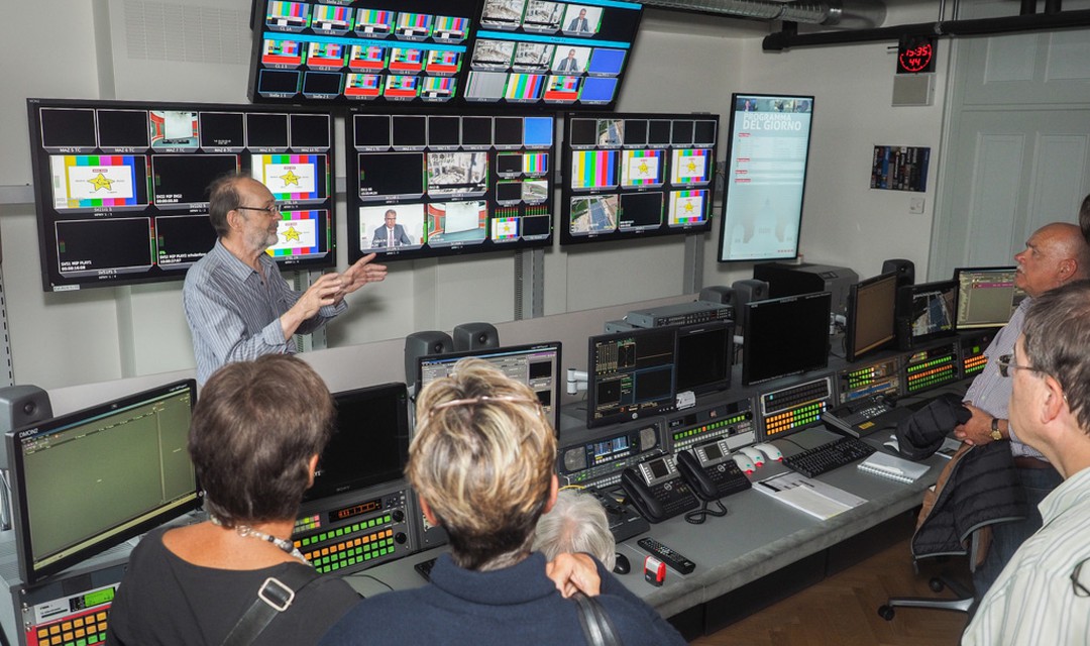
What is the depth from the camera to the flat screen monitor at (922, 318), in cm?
392.4
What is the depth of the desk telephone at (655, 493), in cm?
270.3
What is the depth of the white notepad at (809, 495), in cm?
283.7
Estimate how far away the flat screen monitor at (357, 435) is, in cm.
226.8
